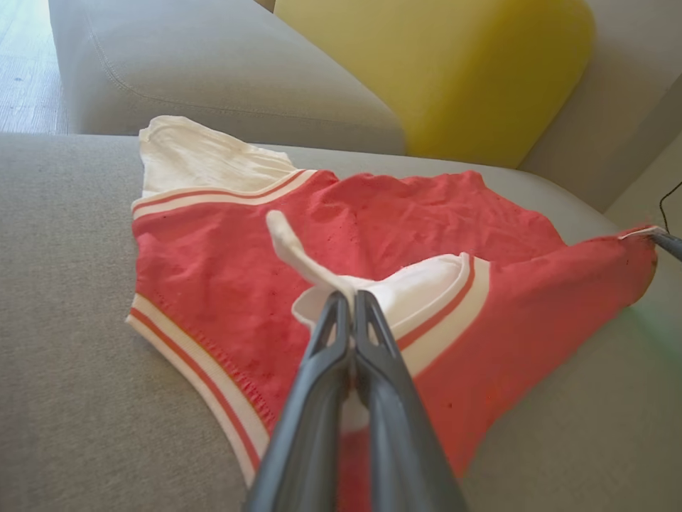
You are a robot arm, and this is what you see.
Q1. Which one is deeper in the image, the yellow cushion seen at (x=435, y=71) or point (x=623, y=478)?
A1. The yellow cushion seen at (x=435, y=71)

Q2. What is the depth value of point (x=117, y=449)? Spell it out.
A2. Thirteen centimetres

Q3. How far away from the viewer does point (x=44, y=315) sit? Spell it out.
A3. Fifteen centimetres

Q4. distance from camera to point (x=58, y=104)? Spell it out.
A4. Ninety-five centimetres

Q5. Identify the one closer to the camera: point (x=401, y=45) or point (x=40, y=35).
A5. Point (x=401, y=45)

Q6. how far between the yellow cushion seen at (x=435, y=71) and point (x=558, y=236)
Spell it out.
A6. Fifty centimetres

